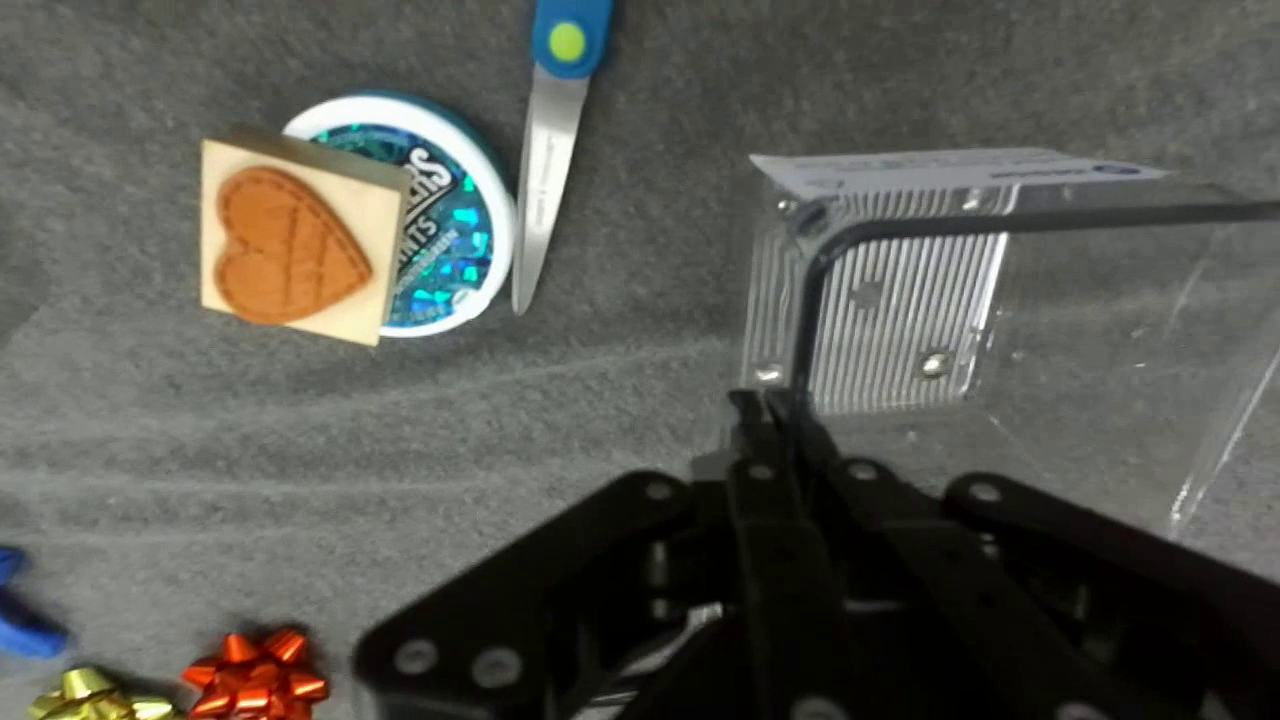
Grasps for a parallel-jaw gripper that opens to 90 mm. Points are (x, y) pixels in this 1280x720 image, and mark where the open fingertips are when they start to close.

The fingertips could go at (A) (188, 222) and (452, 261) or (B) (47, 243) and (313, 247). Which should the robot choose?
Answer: A

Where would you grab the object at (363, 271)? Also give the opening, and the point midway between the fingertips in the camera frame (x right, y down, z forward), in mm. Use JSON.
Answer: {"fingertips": [[343, 346], [359, 84]], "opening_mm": 89, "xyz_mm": [-91, -43, 231]}

